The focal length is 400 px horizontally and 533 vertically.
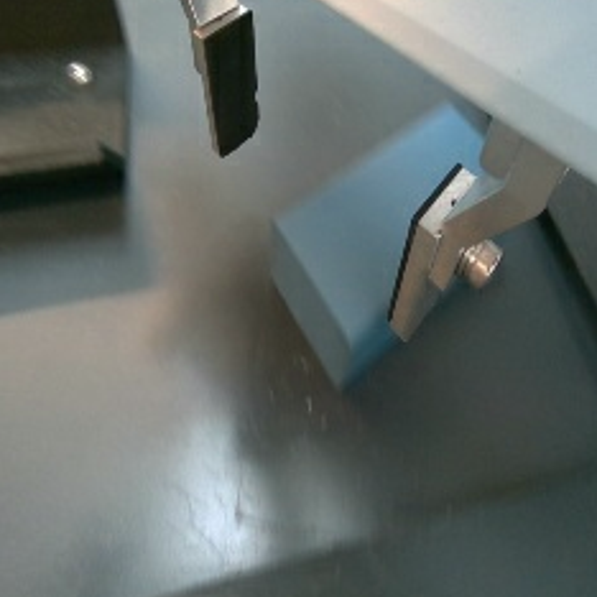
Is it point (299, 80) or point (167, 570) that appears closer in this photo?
point (167, 570)

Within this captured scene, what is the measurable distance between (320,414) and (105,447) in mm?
81

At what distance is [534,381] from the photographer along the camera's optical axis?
0.169 metres

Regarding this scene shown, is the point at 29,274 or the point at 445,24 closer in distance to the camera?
the point at 445,24

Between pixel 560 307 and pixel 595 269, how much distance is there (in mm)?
19

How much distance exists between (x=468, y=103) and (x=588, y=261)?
99 mm

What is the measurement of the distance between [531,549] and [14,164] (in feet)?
0.682

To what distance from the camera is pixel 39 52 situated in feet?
0.721

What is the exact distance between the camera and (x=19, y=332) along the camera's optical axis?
162 mm

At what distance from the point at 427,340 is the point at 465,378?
1.9cm

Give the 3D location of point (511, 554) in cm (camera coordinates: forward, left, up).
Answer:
(12.1, -6.4, -5.8)

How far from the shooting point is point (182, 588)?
13.2cm

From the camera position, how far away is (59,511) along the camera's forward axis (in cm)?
13.8

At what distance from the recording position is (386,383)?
16.5cm

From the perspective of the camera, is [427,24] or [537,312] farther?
[537,312]

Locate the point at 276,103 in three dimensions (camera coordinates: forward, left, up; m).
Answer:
(0.227, 0.012, 0.084)

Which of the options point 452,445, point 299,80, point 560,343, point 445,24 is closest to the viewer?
point 445,24

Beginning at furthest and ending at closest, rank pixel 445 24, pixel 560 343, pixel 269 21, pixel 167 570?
pixel 269 21
pixel 560 343
pixel 167 570
pixel 445 24

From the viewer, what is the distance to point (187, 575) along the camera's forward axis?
13.4cm

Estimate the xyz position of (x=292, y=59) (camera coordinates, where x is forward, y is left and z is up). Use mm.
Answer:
(243, 4, 111)

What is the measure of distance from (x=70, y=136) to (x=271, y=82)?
11.2cm

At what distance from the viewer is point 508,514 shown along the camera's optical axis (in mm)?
134

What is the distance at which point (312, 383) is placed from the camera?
6.40 inches
